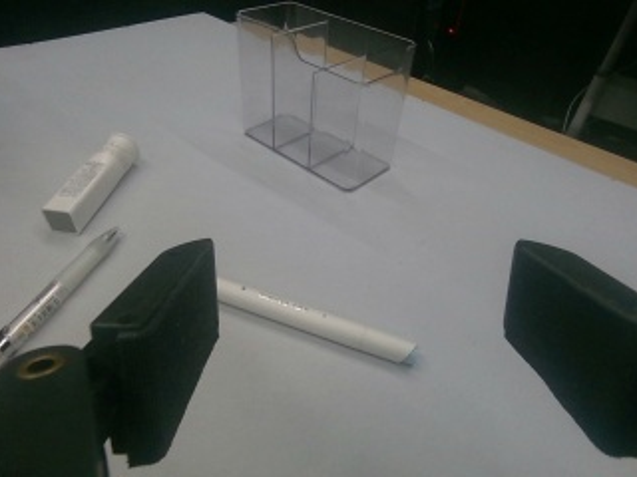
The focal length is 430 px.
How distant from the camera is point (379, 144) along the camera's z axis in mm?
328

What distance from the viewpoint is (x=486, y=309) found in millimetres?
254

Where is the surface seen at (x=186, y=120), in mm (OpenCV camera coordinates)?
(-124, -111, 404)

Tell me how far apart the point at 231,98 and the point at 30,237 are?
0.247m

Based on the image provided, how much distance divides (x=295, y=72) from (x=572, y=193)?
24.5 centimetres

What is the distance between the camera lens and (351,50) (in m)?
0.332

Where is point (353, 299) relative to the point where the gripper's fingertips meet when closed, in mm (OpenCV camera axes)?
(13, 29, 141)

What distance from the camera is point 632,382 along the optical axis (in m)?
0.067

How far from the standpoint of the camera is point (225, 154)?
14.30 inches

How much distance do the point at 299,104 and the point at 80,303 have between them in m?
0.198

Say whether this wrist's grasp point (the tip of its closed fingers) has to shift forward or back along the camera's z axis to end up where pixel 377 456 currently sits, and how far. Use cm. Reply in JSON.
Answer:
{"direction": "forward", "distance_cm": 7.5}

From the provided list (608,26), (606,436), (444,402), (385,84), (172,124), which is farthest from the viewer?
(608,26)

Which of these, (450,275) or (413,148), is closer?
(450,275)

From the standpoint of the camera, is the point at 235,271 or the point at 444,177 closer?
the point at 235,271

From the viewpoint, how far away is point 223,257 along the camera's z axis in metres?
0.271

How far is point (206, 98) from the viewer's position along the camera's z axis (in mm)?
442

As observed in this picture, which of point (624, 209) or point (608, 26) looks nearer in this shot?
point (624, 209)

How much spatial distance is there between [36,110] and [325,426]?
0.386m

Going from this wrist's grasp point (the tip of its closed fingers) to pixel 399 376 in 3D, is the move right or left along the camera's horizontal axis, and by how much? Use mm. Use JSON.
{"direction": "right", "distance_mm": 33}

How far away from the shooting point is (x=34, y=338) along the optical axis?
0.709 feet

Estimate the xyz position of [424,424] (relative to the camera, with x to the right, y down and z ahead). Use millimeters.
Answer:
(49, 86, 199)

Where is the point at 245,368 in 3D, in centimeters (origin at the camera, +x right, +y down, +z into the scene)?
(-3.6, 6.4, 21.4)

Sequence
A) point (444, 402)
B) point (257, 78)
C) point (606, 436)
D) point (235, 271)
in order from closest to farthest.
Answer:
1. point (606, 436)
2. point (444, 402)
3. point (235, 271)
4. point (257, 78)

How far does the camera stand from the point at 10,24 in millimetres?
592

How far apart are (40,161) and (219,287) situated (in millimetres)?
203

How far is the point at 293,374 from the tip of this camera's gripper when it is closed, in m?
0.119

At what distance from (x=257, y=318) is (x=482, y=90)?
2011 mm
